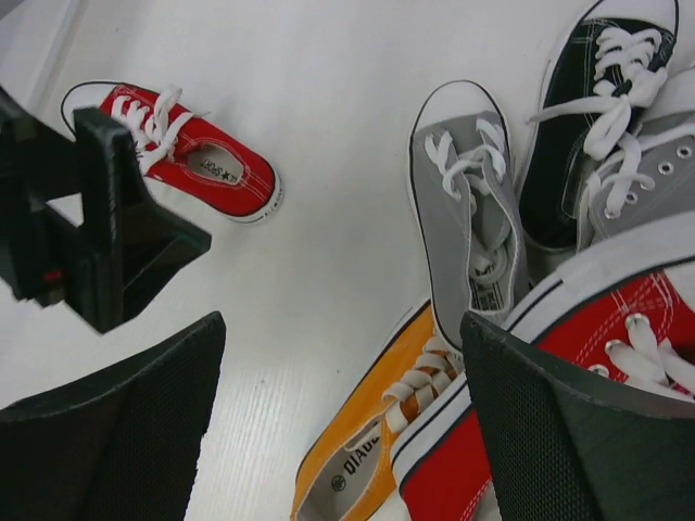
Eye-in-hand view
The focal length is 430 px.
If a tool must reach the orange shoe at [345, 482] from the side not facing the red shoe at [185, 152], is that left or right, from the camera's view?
Right
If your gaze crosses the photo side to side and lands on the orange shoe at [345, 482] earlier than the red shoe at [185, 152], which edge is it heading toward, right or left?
Left
